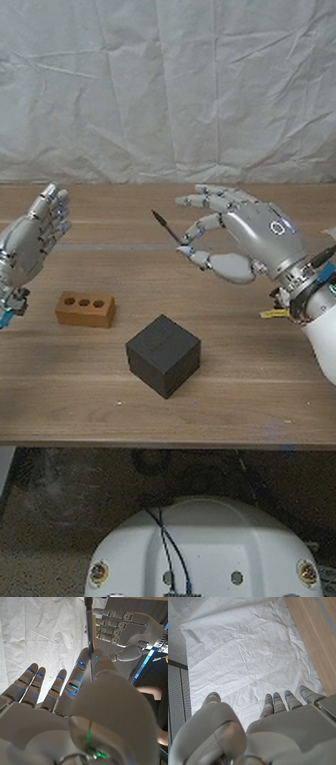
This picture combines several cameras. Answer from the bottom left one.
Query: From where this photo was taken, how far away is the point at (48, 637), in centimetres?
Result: That's 65.3cm.
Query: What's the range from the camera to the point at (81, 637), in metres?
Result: Close to 0.933m.
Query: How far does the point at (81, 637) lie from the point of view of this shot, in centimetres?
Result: It's about 93.0cm away.
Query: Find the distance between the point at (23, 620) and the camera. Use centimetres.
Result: About 49.0cm from the camera.
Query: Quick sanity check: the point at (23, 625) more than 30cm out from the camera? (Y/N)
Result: Y
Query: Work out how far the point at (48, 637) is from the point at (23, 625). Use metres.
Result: I'd say 0.174m.
